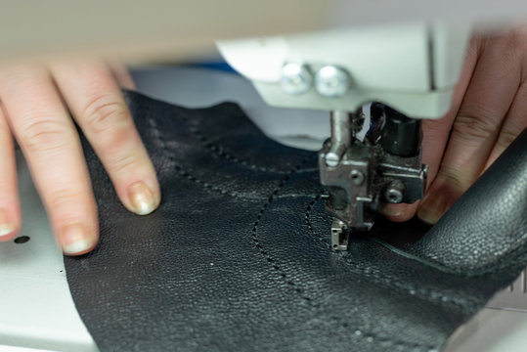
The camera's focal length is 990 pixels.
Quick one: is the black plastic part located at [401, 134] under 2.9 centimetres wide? yep
